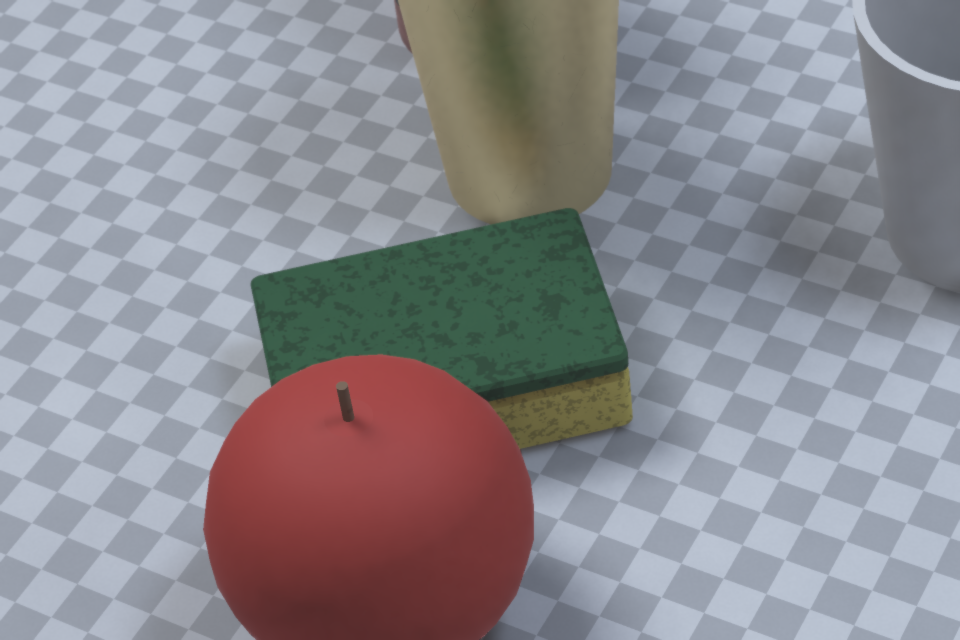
- What's the z-distance of the sponge at pixel (468,320) from the camera? In metres, please. Leave out the unit.
= 0.567
- Need depth of point (218,435) from the camera. In metres, please. Leave out the unit.
= 0.585
- What's the distance from my viewpoint to point (255,408)? In metres, please. Leave out the unit.
= 0.508
- Work out how far point (63,350) is from the camera's viewpoint. In metres, please. Leave out the unit.
= 0.611
